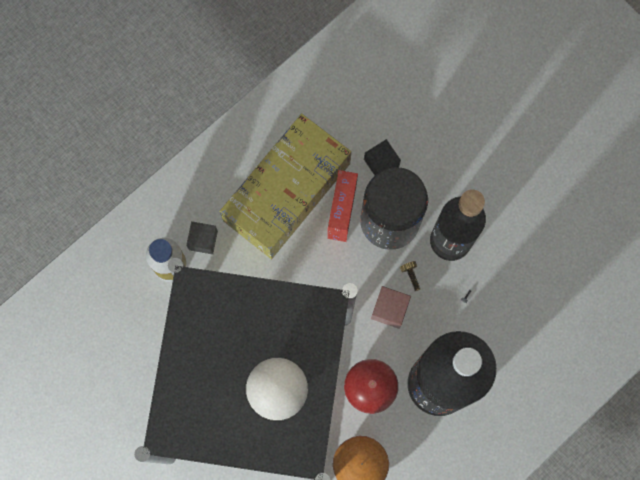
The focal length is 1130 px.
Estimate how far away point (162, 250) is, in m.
1.49
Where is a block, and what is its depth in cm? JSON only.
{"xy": [202, 237], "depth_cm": 157.2}
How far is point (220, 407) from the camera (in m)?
1.32
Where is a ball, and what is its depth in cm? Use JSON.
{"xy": [277, 388], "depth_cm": 125.1}
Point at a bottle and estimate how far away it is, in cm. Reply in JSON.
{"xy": [452, 374], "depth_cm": 128.9}
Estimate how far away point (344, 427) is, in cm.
155.3
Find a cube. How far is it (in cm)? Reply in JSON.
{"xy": [381, 157], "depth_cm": 159.4}
